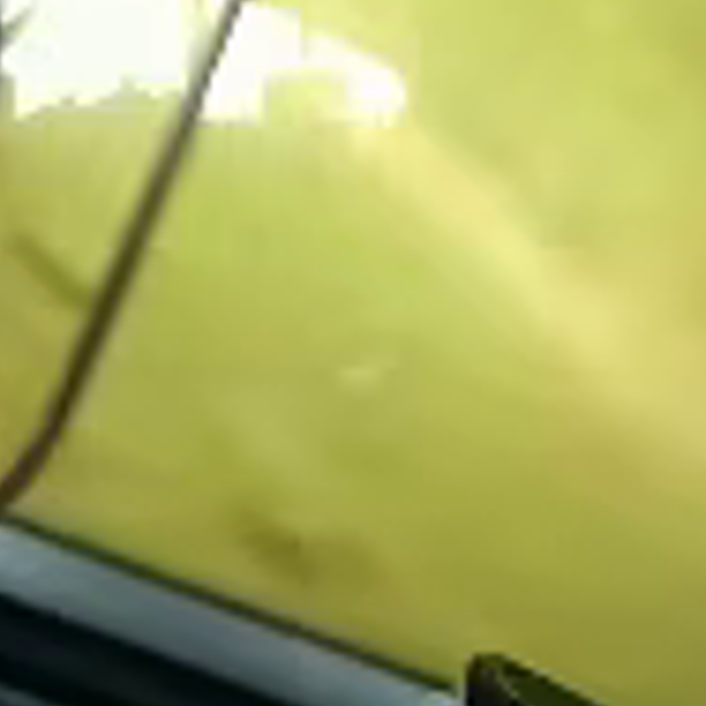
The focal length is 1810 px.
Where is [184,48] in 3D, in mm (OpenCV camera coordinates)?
(-28, -50, 295)

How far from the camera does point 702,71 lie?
303 millimetres

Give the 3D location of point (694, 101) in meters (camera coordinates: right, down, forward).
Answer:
(0.055, -0.041, 0.305)

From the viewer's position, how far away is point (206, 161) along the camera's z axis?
11.84 inches

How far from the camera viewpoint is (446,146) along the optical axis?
303 mm

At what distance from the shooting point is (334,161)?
303 mm

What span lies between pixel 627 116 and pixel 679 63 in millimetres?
12

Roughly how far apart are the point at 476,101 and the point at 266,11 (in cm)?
3.8

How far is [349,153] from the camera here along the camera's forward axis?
302 mm

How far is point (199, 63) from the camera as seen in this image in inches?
11.66

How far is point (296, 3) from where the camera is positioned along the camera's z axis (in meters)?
0.295

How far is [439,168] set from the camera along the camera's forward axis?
30.5 centimetres

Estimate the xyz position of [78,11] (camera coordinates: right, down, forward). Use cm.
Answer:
(-4.4, -5.6, 29.2)

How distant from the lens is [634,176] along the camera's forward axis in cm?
30.7
